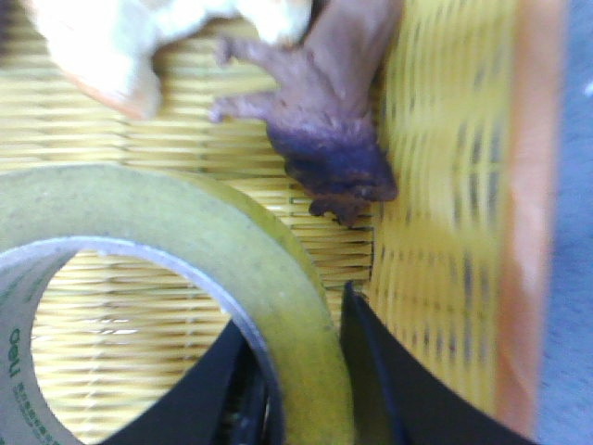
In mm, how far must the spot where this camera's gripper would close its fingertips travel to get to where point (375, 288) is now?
82

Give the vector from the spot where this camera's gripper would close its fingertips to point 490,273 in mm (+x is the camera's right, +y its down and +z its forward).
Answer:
(57, -13, 23)

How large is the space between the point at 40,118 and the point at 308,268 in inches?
6.10

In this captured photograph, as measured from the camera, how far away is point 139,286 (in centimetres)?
19.8

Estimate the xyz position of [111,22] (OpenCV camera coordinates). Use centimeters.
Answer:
(-6.2, -6.4, 15.6)

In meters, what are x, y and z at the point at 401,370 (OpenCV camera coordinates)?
(0.019, 0.028, 0.080)

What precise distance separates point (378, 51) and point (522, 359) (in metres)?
0.115

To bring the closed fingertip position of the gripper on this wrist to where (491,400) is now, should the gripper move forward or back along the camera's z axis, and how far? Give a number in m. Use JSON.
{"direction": "forward", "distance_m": 0.024}

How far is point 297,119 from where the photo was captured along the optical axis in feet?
0.543

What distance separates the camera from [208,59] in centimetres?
19.4

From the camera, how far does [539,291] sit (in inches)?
5.31

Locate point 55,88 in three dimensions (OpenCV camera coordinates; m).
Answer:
(-0.102, -0.052, 0.196)

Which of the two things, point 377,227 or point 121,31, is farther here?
point 377,227

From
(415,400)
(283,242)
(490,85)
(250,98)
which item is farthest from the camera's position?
(250,98)

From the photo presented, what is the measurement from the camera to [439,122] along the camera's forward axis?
160mm

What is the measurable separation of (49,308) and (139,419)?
153 mm

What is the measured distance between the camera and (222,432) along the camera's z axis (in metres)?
0.067

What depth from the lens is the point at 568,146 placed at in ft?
0.671

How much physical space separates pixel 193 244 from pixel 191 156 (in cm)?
10.9

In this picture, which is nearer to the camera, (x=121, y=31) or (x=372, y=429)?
(x=372, y=429)

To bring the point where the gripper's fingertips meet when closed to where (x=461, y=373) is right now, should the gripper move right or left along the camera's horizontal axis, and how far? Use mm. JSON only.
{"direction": "right", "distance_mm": 52}

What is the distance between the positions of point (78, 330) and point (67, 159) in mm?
74

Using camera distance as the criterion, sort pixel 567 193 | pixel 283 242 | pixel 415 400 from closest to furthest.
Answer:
pixel 415 400
pixel 283 242
pixel 567 193

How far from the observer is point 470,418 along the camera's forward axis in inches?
2.59

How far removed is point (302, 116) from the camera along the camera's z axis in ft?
0.542

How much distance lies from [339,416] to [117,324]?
0.425ft

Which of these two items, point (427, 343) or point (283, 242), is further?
point (427, 343)
